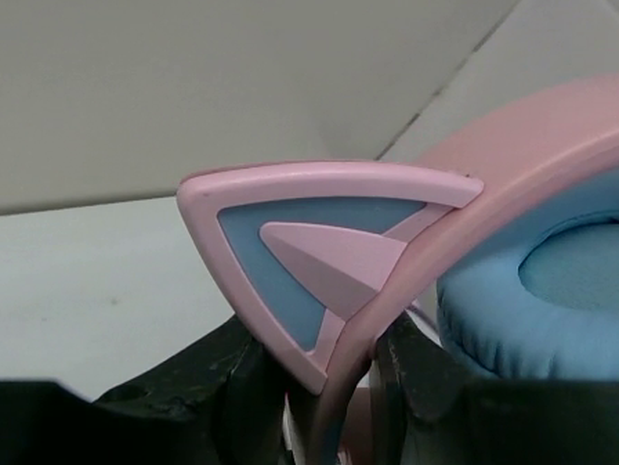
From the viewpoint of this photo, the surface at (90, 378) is 63cm away.
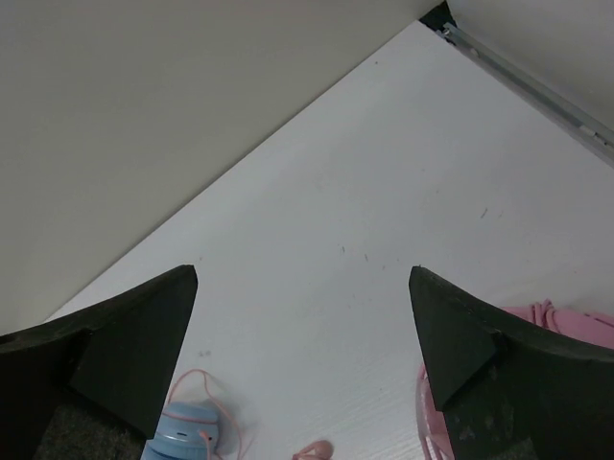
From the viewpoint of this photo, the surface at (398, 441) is 37cm away.
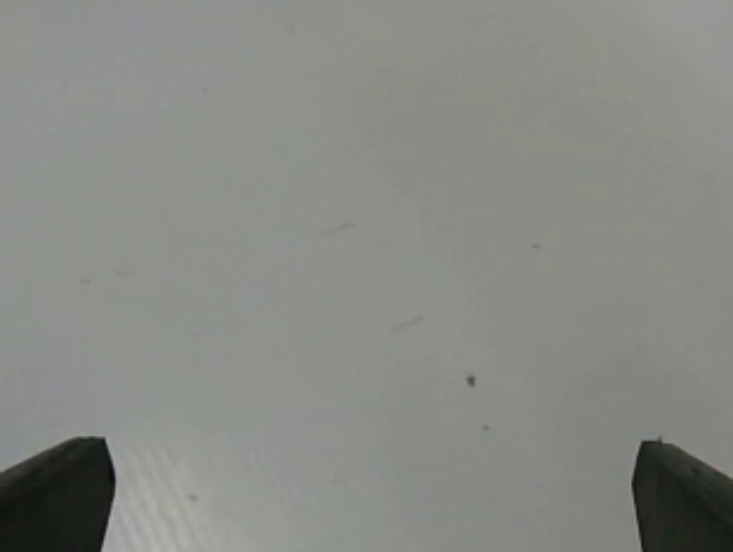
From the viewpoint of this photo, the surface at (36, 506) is 12cm away.
